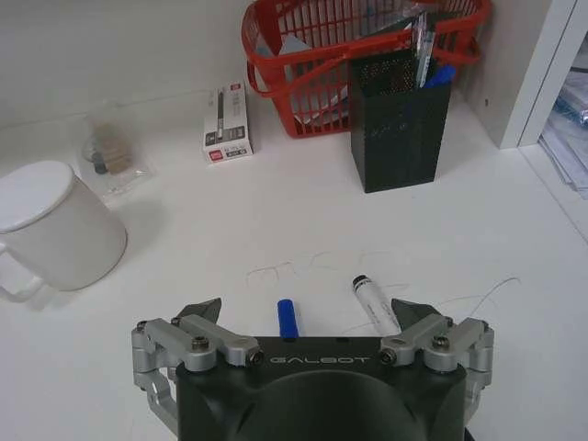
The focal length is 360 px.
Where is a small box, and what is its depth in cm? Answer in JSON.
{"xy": [228, 119], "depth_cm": 45.9}
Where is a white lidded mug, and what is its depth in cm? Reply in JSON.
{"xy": [50, 226], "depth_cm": 30.0}
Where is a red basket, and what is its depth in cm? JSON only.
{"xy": [313, 54], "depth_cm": 33.9}
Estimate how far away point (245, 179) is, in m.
0.42
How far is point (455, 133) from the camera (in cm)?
40.7
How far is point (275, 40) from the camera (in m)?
0.48
